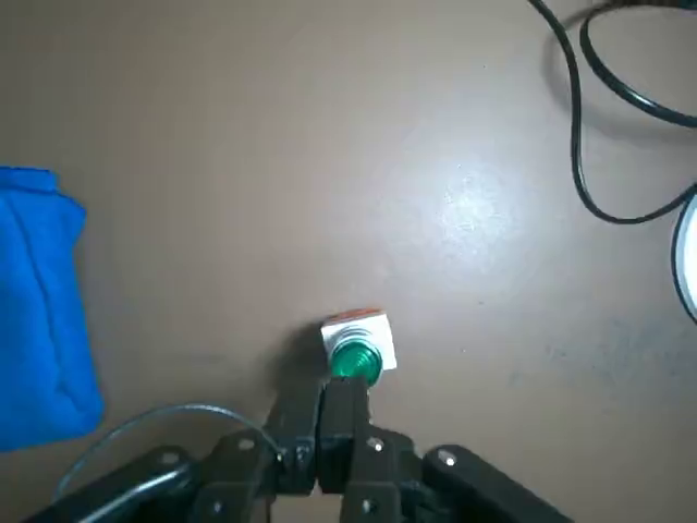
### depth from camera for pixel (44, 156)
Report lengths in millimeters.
275 millimeters

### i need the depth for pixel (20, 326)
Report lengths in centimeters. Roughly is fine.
25 centimeters

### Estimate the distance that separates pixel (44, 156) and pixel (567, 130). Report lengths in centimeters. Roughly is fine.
34 centimeters

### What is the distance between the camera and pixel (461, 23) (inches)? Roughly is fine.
10 inches

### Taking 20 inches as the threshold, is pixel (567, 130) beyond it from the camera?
no

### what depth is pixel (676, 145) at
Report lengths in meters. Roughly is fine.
0.26 meters

